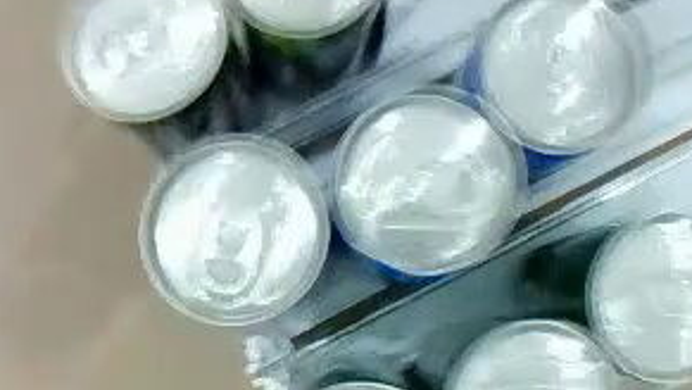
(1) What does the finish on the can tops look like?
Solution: The can tops look shiny and silvery, with bright streaky reflections.
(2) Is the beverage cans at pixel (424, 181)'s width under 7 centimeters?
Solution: Yes.
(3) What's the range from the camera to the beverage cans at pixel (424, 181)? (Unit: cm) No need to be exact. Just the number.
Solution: 23
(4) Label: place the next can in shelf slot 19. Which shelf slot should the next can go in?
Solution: The next can should go in shelf slot 19.
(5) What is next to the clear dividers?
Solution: Rows of cans with silver tops stand next to the clear dividers.
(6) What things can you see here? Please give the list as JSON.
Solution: ["cans with silver tops", "clear dividers", "beige surface"]
